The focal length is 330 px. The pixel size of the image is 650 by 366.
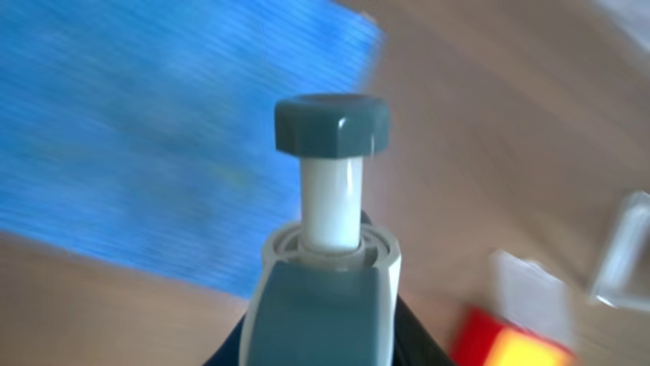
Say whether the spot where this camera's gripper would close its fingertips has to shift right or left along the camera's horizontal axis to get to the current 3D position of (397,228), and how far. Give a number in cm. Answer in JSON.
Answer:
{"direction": "right", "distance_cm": 9.4}

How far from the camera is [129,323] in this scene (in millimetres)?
312

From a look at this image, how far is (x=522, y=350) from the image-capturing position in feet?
1.278

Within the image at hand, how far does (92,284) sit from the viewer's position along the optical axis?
0.300m

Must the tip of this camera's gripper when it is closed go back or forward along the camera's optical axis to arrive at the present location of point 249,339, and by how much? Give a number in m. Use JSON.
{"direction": "back", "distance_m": 0.034}

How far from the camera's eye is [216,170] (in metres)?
0.321

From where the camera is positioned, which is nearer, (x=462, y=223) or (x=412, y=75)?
(x=412, y=75)

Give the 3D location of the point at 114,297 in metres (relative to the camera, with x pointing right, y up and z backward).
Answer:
(-0.192, -0.106, -0.306)

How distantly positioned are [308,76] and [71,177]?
0.775 ft

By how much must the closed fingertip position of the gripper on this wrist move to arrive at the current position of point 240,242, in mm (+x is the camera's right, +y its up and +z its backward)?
(-80, -23, -238)

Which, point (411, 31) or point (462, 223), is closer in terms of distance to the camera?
point (411, 31)

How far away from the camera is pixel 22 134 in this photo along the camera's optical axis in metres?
0.271

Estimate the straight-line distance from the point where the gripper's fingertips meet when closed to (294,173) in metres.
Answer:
0.254

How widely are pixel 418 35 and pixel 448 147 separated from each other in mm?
137

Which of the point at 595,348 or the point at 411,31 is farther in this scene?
the point at 595,348

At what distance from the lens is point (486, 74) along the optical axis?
0.410 meters

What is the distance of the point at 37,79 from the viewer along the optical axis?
0.271 metres

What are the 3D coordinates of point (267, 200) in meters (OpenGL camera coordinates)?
(-0.052, -0.017, -0.339)

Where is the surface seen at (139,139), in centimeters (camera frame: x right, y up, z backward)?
(-16.3, 4.1, -29.8)

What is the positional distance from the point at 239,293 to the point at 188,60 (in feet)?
0.767

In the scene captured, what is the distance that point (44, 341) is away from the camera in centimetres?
29.3

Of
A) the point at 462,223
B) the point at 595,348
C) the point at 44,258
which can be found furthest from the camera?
the point at 595,348

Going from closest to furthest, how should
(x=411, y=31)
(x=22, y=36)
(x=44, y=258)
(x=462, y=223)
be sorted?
1. (x=22, y=36)
2. (x=44, y=258)
3. (x=411, y=31)
4. (x=462, y=223)

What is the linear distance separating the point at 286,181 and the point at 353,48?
0.516ft

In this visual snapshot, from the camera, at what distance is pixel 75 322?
29.8 cm

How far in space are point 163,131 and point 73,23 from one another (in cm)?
11.0

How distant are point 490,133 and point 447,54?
0.379ft
